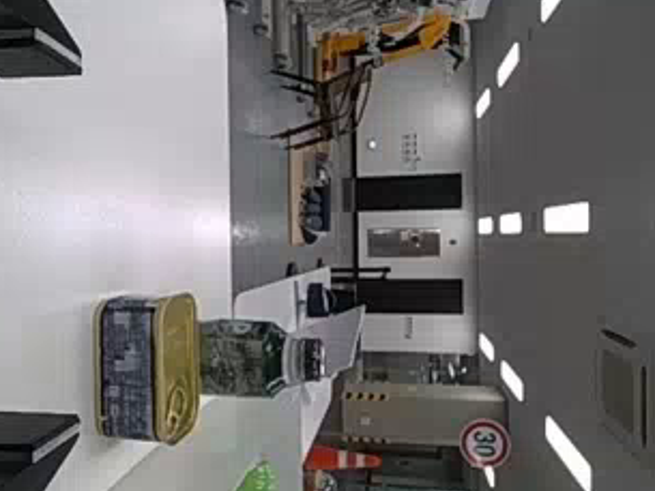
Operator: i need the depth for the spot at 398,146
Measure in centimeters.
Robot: The spot at 398,146 sits about 788.2 centimeters away.
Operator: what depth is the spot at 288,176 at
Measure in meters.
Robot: The spot at 288,176 sits about 4.891 meters away.
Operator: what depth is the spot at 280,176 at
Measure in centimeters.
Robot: Maybe 469.4 centimeters.
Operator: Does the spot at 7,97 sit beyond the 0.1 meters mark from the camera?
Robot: Yep
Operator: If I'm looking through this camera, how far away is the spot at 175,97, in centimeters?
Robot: Maybe 43.9 centimeters.
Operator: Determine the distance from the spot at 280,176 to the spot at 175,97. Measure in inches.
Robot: Roughly 169.4 inches.
